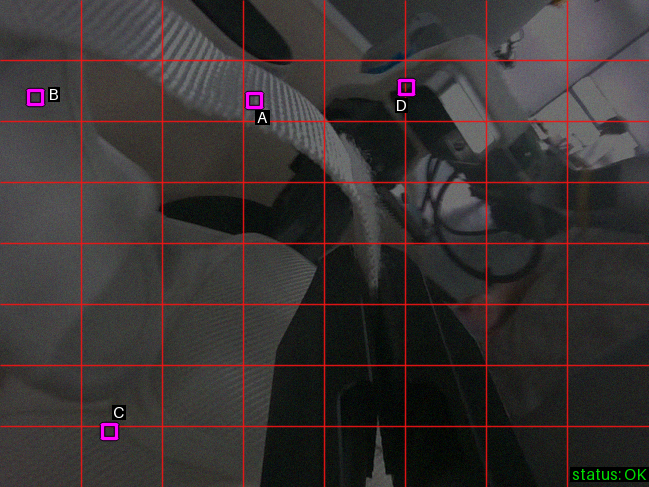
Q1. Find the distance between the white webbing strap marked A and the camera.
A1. around 0.069 metres

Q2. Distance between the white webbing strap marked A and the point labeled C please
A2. around 0.077 metres

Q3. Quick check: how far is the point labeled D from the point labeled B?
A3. around 0.129 metres

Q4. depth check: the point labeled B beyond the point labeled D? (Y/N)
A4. N

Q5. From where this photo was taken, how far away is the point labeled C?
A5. around 0.087 metres

